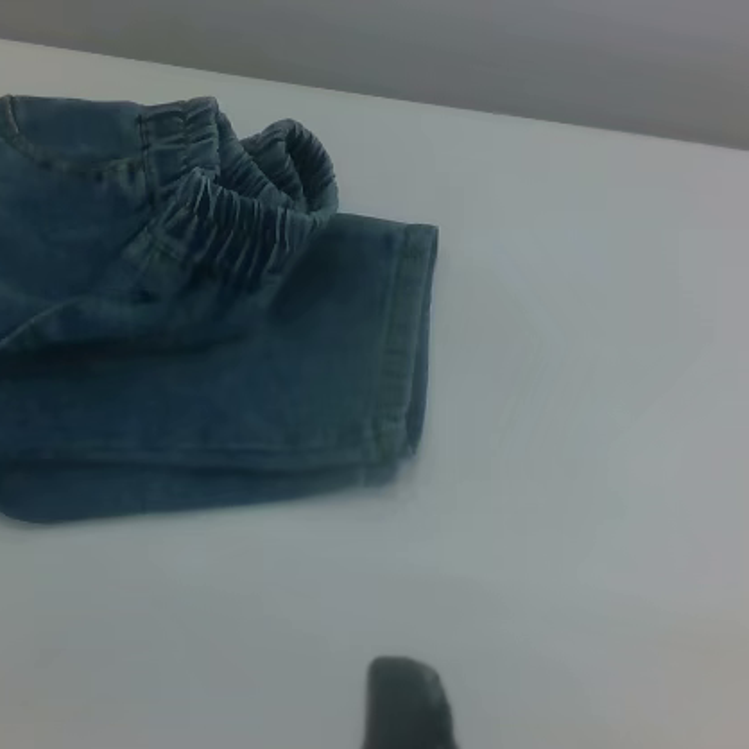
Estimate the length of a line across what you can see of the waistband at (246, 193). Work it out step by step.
Actual span ≈ 9.9 cm
Edges: (154, 193), (335, 193)
Span in the image = 335 − 154 = 181 px
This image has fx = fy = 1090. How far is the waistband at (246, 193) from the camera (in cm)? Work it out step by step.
Depth = focal length × actual span / span in the image = 1090 × 9.9 / 181 = 59.6 cm
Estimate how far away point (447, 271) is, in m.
0.66
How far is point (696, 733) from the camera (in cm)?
48.1
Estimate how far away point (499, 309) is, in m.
0.64
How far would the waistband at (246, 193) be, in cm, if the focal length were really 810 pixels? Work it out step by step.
Depth = focal length × actual span / span in the image = 810 × 9.9 / 181 = 44.3 cm
